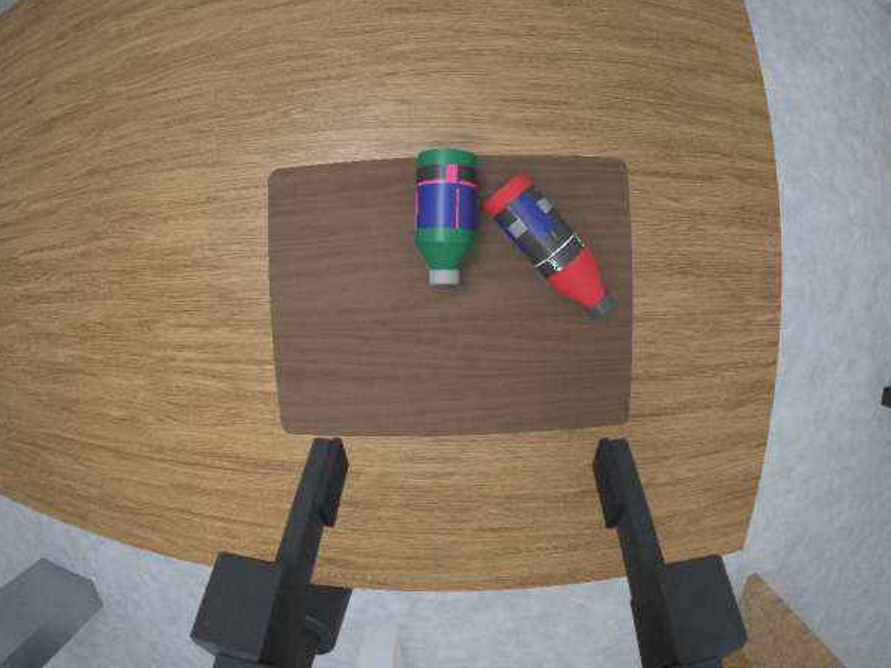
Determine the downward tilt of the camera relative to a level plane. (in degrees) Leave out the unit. 82
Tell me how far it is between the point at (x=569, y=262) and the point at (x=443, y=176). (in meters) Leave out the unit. 0.14
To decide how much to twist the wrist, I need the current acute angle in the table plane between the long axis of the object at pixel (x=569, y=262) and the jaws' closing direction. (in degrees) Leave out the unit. 49
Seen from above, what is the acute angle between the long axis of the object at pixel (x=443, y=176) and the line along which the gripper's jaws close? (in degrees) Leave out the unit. 89
